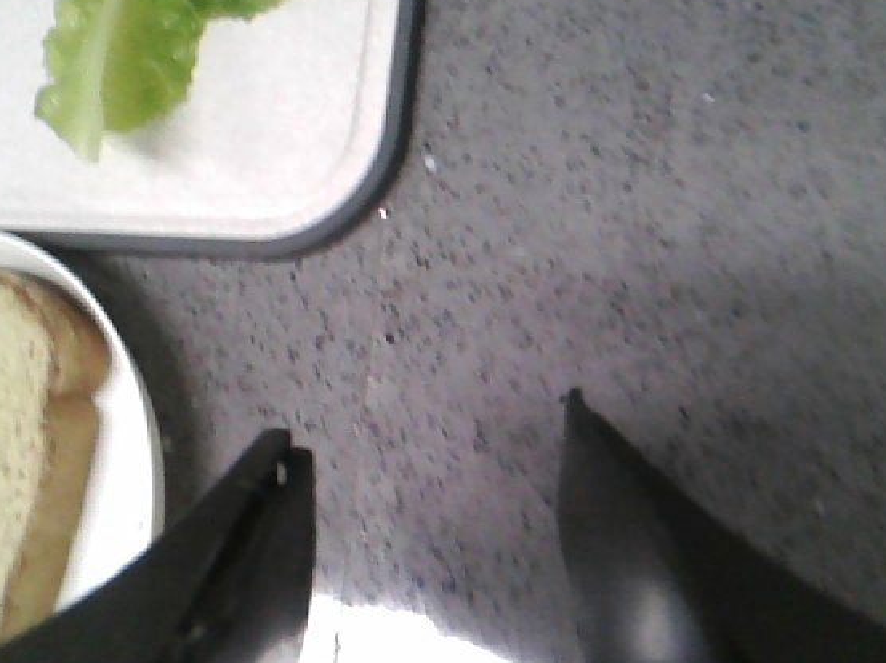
Prompt: Would the test x > width / 2 evaluate to true for the bread at x=7, y=359?
Response: No

Prompt: Would the test x > width / 2 evaluate to true for the bread at x=7, y=359?
Response: No

Prompt: The plate at x=124, y=506 would linger in the frame longest under a pan in which direction, left or right?
Response: Left

